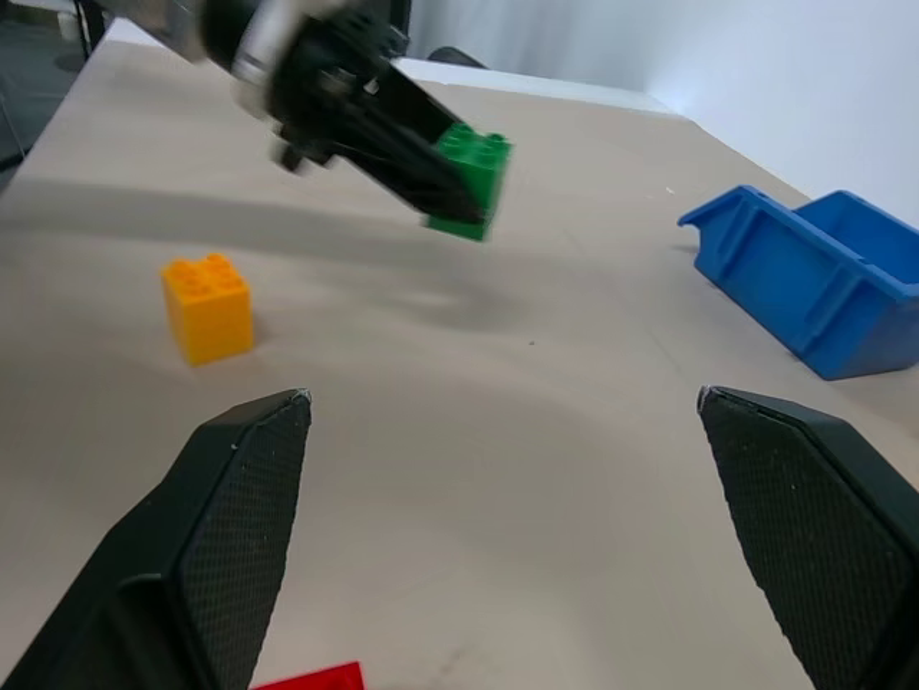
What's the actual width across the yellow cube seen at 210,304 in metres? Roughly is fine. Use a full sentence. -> The real-world width of the yellow cube seen at 210,304 is close to 0.04 m.
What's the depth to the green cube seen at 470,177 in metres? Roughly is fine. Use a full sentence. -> The estimated depth of the green cube seen at 470,177 from the camera is 0.27 m.
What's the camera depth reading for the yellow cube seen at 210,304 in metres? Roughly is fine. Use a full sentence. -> The distance between the lens and the yellow cube seen at 210,304 is 0.25 m.
